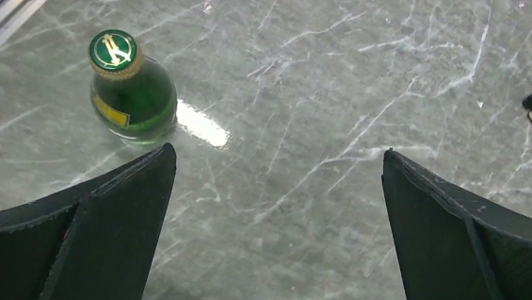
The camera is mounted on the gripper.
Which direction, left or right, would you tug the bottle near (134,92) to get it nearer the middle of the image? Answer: Right.
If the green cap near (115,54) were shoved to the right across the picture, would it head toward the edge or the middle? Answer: The middle.
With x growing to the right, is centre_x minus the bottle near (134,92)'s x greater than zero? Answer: Yes.
